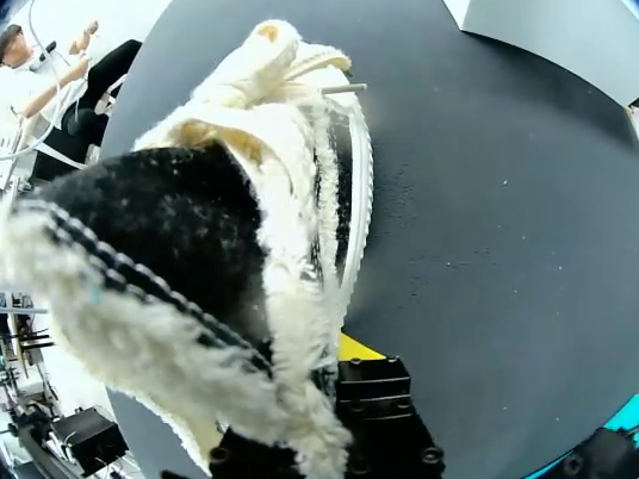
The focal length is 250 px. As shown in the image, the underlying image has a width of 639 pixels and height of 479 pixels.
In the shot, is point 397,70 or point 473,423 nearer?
point 473,423

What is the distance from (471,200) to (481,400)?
12.8cm

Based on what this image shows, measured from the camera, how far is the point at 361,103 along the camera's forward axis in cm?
14.3

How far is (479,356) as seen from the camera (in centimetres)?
11.5

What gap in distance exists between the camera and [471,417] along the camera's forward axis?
110mm

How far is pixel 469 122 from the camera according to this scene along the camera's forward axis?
13.0cm

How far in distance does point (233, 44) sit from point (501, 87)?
0.233 metres

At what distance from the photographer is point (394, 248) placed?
13.1 cm

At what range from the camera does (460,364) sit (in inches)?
4.60

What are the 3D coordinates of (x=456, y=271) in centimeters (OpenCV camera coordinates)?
(7.5, 1.7, 12.4)

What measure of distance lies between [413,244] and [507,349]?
94 millimetres

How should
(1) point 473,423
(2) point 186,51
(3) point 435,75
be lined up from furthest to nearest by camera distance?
(2) point 186,51 > (3) point 435,75 > (1) point 473,423

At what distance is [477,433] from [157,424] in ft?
0.876

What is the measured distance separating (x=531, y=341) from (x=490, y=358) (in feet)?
0.111

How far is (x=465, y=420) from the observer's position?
11.0 centimetres

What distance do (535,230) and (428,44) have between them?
160 millimetres

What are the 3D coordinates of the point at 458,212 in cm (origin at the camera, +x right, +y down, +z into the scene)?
(7.9, -1.6, 12.7)

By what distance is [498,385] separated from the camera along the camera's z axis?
0.109m

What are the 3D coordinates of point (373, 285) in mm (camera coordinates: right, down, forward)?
(29, 25, 131)

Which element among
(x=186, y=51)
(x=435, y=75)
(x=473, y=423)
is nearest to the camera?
(x=473, y=423)

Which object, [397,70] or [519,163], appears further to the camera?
[397,70]

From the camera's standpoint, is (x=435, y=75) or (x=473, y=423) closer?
(x=473, y=423)

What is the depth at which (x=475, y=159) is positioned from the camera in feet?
0.418
